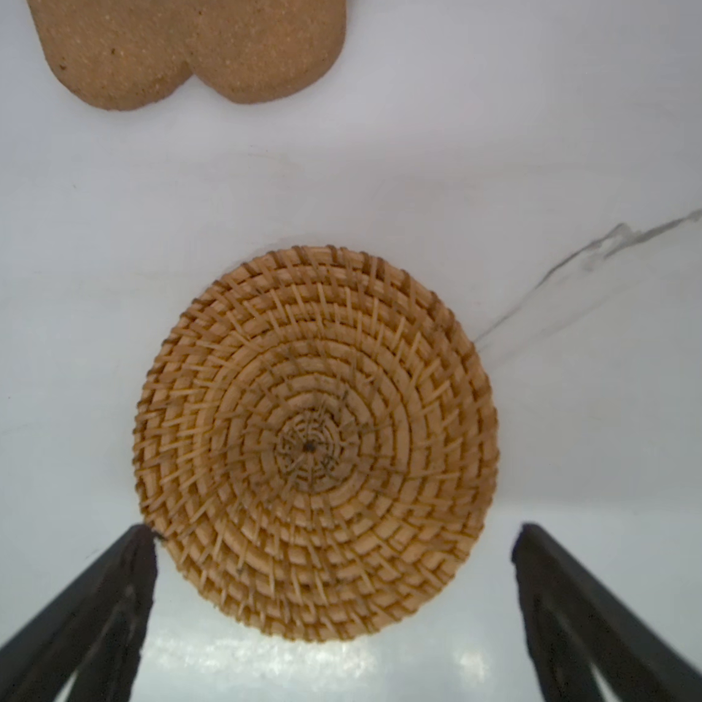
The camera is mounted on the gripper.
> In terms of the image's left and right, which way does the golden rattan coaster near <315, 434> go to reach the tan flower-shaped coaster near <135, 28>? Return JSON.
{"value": "left"}
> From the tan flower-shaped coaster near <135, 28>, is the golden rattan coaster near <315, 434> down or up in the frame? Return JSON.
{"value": "down"}
